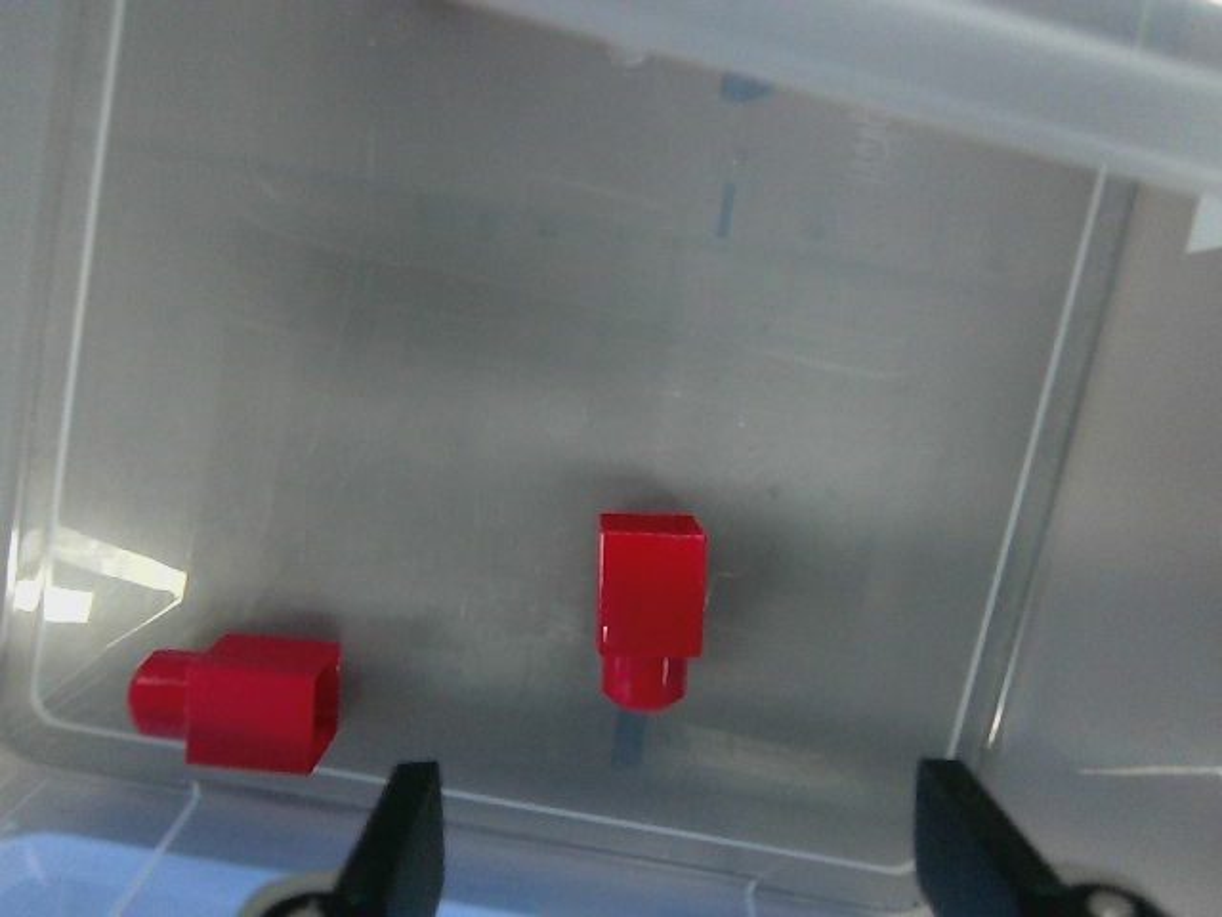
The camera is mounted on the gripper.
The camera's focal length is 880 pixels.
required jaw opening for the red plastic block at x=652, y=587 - 3.2 cm.
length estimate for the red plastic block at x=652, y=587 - 6.0 cm.
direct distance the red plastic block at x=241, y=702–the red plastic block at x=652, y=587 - 12.9 cm.
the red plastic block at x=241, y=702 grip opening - 3.9 cm.
